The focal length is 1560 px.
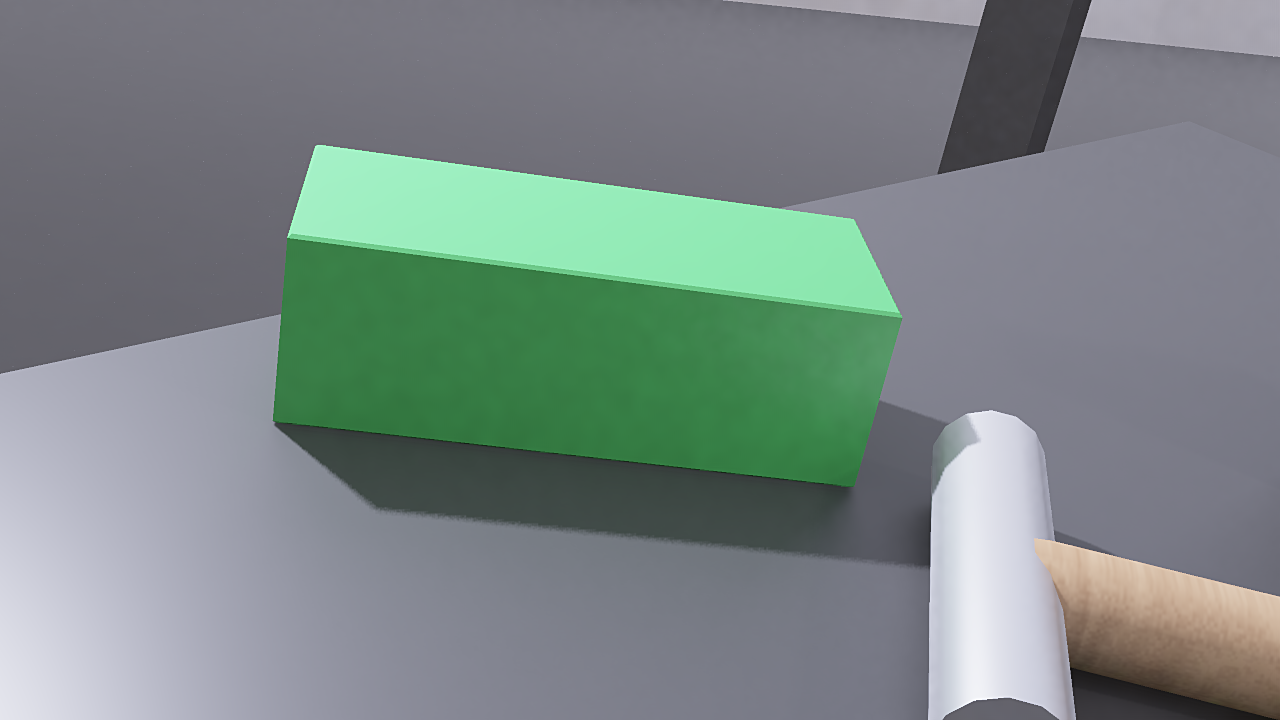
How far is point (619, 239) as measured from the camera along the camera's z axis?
0.368 metres

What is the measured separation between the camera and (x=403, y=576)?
12.53 inches

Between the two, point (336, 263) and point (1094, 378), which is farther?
point (1094, 378)

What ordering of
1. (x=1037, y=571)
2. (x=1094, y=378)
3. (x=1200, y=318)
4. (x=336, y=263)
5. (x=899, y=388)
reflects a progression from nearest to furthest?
(x=1037, y=571), (x=336, y=263), (x=899, y=388), (x=1094, y=378), (x=1200, y=318)

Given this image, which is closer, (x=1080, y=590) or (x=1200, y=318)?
(x=1080, y=590)

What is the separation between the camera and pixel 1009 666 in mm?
283

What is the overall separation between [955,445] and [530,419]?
3.91 inches

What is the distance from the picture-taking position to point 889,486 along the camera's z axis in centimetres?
38.5

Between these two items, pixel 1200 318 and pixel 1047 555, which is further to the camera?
pixel 1200 318

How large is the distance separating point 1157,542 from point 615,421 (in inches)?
5.42

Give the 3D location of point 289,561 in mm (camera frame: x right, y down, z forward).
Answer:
(-71, 41, 316)

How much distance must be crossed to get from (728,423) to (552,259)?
0.058 metres

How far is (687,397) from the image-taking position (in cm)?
36.5

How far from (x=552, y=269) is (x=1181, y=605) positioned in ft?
0.492

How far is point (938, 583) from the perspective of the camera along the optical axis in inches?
12.63

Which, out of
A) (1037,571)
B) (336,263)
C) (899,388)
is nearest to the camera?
(1037,571)

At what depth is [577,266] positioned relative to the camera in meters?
0.350

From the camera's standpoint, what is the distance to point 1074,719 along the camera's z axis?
28.4 cm

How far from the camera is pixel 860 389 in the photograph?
1.205 feet

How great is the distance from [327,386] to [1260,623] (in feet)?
0.677

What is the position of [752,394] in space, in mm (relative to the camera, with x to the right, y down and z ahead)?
(26, 8, 366)

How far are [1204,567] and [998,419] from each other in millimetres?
64

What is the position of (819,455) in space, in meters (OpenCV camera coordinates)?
(0.043, 0.023, 0.375)
